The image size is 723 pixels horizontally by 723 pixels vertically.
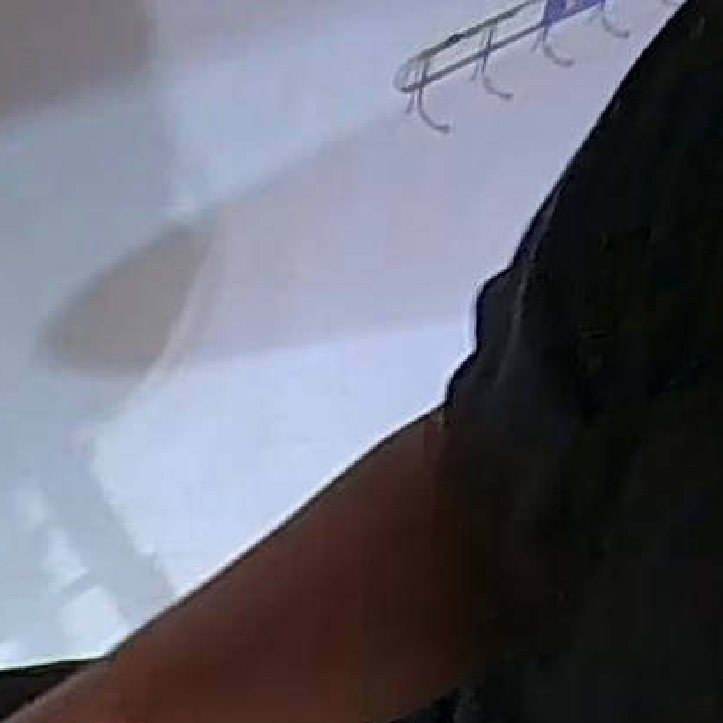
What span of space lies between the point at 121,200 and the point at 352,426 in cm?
45.6

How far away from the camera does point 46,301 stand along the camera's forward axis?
92.0 cm

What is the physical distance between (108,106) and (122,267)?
16.4 cm

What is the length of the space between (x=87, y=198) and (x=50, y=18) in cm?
17.0

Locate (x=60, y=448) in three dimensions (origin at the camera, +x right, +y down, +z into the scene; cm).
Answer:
(-24.3, 7.0, 107.5)

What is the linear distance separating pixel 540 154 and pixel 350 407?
0.989 feet

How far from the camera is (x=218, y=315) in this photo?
1.064 meters

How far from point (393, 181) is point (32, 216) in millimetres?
321

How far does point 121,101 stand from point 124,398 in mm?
323

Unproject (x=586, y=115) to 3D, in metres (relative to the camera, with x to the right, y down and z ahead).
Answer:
(0.182, -0.200, 1.110)

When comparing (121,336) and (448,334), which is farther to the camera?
(448,334)

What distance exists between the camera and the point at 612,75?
109.4 centimetres

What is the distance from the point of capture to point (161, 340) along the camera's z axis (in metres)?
1.041

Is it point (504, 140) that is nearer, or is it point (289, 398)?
point (504, 140)

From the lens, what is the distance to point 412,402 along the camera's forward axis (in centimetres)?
128.5

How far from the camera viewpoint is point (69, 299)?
0.933 meters

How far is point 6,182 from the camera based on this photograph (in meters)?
0.801

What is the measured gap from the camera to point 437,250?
115.3cm

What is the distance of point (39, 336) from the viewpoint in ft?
3.101

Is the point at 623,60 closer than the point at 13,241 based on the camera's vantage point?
No

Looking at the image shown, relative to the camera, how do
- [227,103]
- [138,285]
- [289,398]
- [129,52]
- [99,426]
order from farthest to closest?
[289,398]
[99,426]
[138,285]
[227,103]
[129,52]

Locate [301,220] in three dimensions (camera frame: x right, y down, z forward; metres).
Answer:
(-0.047, -0.109, 1.039)

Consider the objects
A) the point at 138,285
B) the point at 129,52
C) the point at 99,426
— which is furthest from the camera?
the point at 99,426
